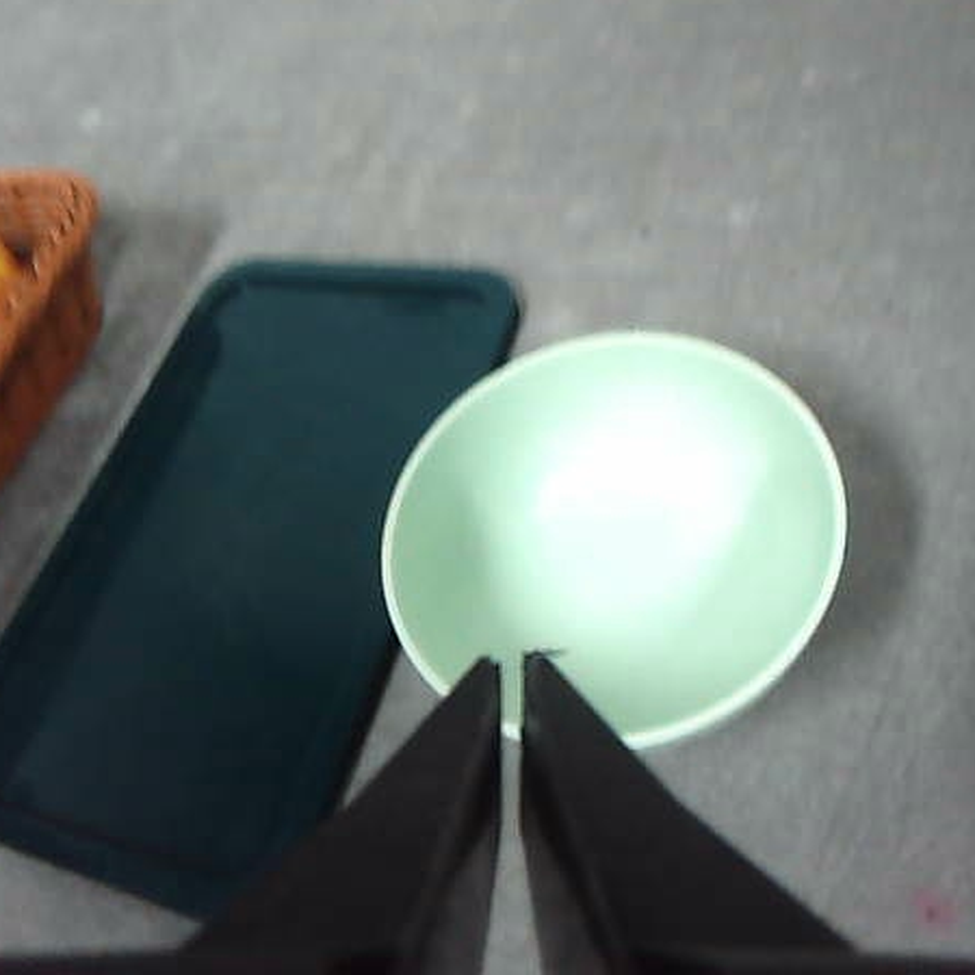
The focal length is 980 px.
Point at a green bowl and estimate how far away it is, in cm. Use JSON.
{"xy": [622, 508], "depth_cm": 35.3}
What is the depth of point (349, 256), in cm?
46.1
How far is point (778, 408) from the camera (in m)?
0.293
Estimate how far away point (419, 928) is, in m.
0.069
